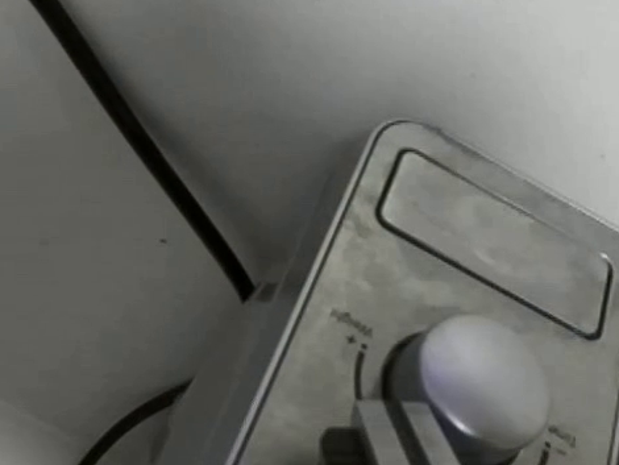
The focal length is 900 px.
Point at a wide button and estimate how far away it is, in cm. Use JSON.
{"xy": [495, 244], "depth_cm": 21.4}
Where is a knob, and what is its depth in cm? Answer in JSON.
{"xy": [484, 382], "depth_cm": 17.9}
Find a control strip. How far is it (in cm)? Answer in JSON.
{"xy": [419, 287], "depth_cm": 20.0}
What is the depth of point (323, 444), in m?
0.160
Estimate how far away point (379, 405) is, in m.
0.168
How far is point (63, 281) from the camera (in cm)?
37.3
